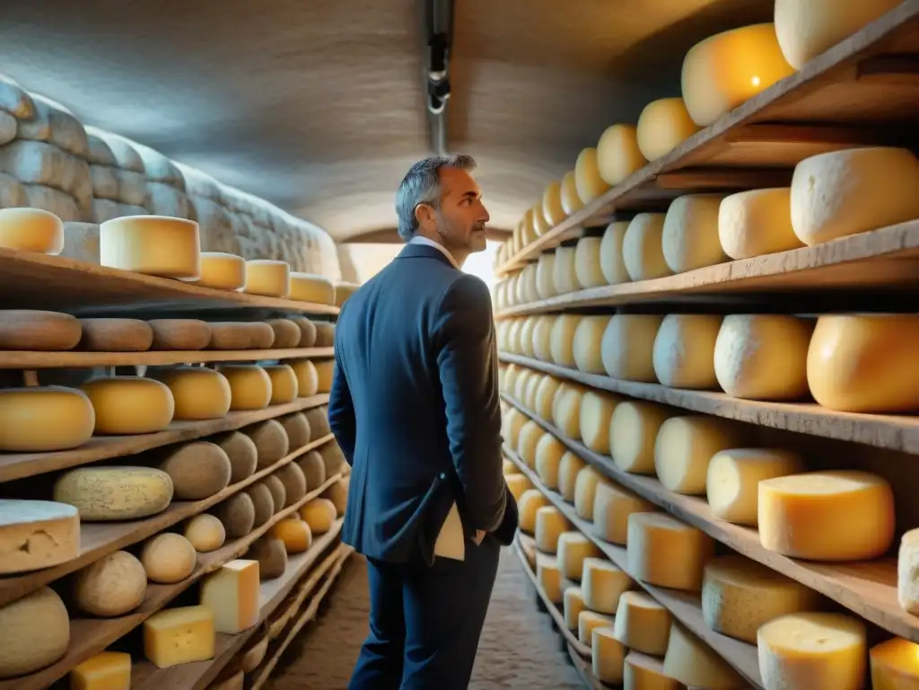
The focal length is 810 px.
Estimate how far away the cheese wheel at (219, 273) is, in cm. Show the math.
Endpoints: (199, 271), (245, 271)
Real span ~ 14.4 cm
Span in pixels = 245 - 199 = 46 px
Distance from the camera = focal length * real span / span in pixels = 810 * 14.4 / 46 = 253.6 cm
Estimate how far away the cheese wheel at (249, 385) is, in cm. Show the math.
Endpoints: (221, 368), (268, 405)
Real span ~ 21.9 cm
Span in pixels = sqrt((268 - 221)**2 + (405 - 368)**2) = 60 px
Distance from the camera = focal length * real span / span in pixels = 810 * 21.9 / 60 = 295.6 cm
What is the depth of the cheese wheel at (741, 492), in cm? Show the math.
Endpoints: (707, 470), (802, 470)
Real span ~ 21.2 cm
Span in pixels = 802 - 707 = 95 px
Distance from the camera = focal length * real span / span in pixels = 810 * 21.2 / 95 = 180.8 cm
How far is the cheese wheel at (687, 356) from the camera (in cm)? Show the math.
Endpoints: (687, 314), (687, 388)
Real span ~ 18.2 cm
Span in pixels = 388 - 314 = 74 px
Distance from the camera = focal length * real span / span in pixels = 810 * 18.2 / 74 = 199.2 cm
